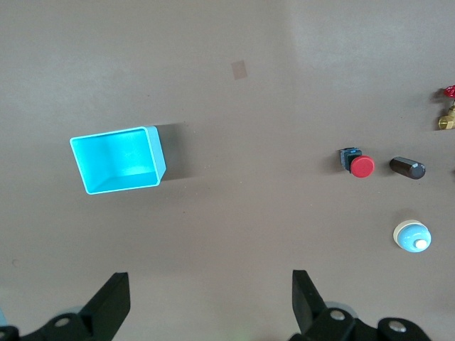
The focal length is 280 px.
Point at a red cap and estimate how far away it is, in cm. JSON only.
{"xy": [362, 166], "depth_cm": 45.9}
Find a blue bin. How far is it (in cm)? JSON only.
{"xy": [121, 160], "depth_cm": 56.1}
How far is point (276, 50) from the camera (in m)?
0.482
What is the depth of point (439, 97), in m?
0.489
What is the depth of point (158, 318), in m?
0.678
